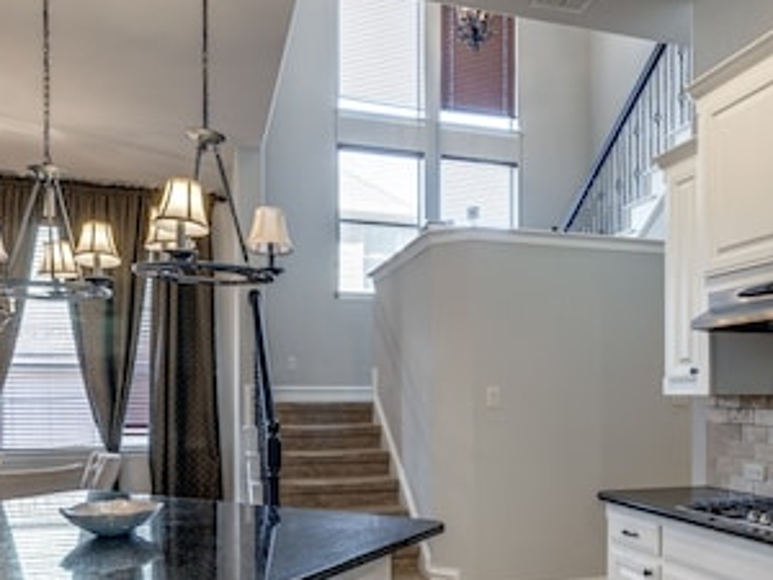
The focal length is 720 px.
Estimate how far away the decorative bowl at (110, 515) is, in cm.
223.0
